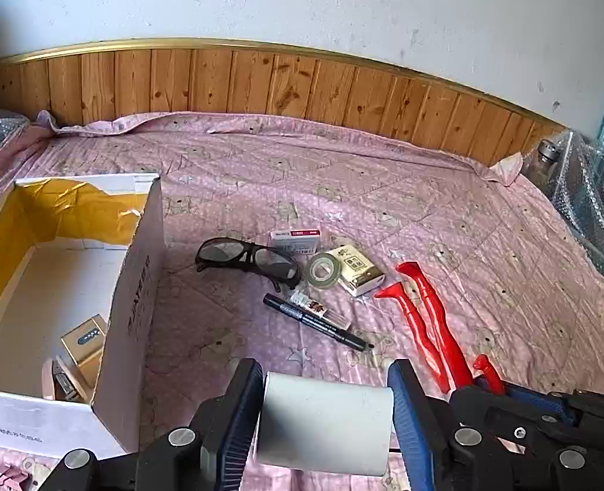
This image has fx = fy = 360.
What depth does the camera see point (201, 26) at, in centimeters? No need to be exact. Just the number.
66
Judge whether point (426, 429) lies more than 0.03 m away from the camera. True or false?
True
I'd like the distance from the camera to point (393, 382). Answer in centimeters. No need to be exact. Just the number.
10
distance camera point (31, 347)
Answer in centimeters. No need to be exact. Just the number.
32
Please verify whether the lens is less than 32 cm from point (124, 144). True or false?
False
